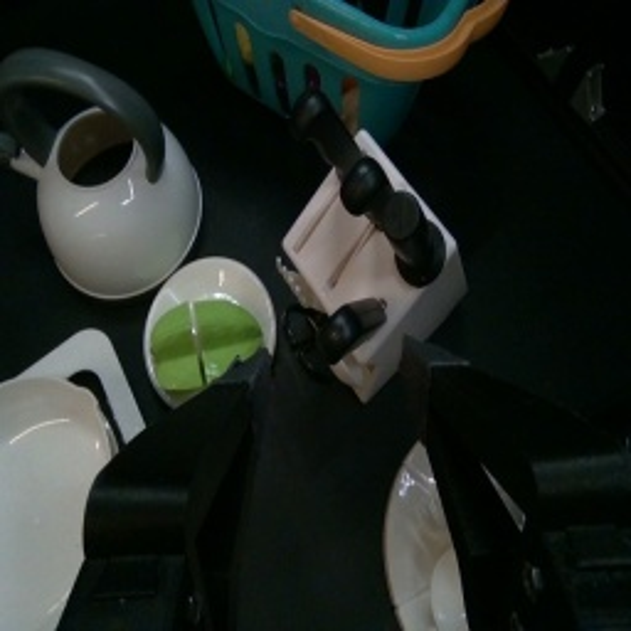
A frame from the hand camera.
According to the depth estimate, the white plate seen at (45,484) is 220 millimetres from the camera.
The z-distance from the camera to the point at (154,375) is 264 millimetres.
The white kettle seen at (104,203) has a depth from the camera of 262 millimetres.
